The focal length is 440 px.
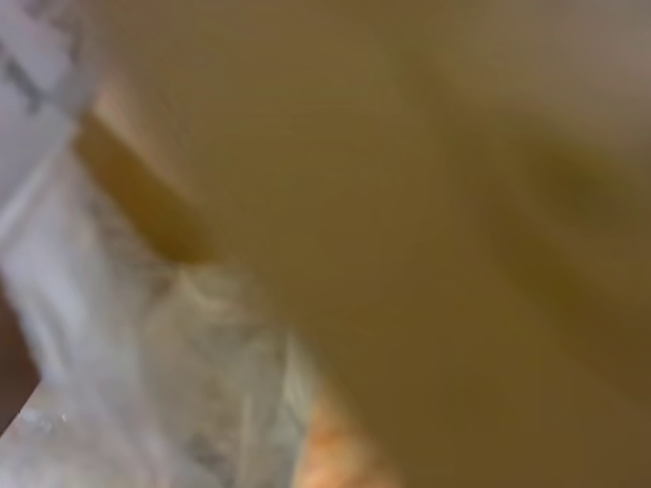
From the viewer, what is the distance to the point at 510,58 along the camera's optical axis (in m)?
0.19

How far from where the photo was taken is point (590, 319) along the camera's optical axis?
0.16 metres

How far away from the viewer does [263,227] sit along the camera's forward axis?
164 millimetres

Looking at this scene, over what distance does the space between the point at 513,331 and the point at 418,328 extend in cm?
3.6

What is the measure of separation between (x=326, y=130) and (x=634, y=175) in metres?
0.13

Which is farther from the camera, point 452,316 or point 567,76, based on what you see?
point 567,76

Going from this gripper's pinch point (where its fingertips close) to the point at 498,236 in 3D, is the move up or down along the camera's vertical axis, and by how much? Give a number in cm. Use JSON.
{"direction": "up", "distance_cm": 3.7}

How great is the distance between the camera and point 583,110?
185mm

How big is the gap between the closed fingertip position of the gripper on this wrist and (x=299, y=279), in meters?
0.07

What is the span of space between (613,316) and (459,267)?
0.06m

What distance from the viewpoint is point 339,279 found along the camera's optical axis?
15.9 centimetres

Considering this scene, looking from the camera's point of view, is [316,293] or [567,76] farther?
[567,76]

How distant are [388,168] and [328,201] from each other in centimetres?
2.8

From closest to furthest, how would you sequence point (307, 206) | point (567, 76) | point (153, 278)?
1. point (153, 278)
2. point (307, 206)
3. point (567, 76)

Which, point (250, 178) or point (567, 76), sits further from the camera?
point (567, 76)

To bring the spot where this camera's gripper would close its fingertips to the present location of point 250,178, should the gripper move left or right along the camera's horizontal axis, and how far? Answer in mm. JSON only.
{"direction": "left", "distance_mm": 36}

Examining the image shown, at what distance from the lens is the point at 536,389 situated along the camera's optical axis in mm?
148

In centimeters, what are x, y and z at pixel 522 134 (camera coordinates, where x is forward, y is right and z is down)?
(18.4, 8.6, -4.7)

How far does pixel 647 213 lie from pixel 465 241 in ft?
0.27

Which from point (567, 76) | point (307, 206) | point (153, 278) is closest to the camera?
point (153, 278)

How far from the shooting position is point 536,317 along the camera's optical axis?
158 millimetres

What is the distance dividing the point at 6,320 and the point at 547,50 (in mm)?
228

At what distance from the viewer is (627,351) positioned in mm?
154

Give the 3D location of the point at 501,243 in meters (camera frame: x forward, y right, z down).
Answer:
(0.168, 0.069, 0.000)

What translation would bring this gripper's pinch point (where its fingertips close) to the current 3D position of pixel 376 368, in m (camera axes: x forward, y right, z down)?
(0.054, 0.009, 0.008)

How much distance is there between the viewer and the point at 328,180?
0.17 metres

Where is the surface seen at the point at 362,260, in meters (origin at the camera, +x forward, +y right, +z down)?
(0.162, 0.014, 0.006)
